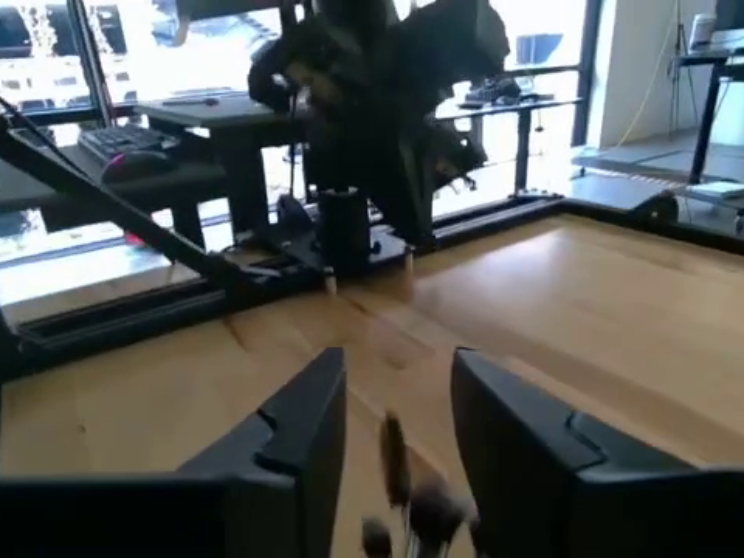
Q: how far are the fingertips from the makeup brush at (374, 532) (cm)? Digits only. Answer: 18.7
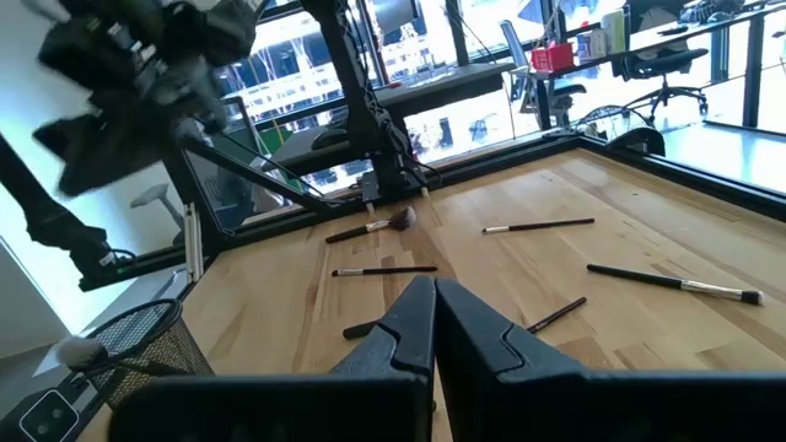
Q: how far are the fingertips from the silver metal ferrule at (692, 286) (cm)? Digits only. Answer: 33.4
